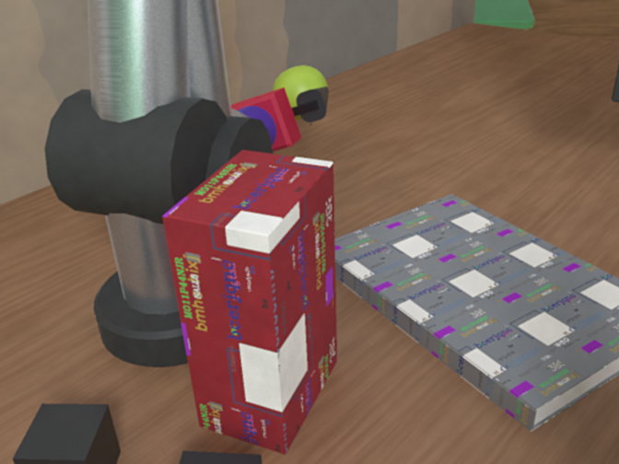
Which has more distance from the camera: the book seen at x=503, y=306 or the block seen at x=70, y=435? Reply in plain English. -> I'd go with the book.
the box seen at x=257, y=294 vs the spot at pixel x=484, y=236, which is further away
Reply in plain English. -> It's the spot at pixel x=484, y=236.
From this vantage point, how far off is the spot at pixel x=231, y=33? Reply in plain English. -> 91.6 centimeters.
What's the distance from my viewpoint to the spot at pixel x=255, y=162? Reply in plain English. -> Maybe 40.9 centimeters.
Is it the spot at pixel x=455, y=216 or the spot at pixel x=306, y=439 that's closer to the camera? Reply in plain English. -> Should be the spot at pixel x=306, y=439.
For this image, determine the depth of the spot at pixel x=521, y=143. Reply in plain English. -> Its depth is about 83.2 centimeters.
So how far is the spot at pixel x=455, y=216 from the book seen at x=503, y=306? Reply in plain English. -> I'd say 14.5 centimeters.
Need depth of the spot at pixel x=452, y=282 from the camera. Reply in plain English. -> Its depth is about 54.2 centimeters.
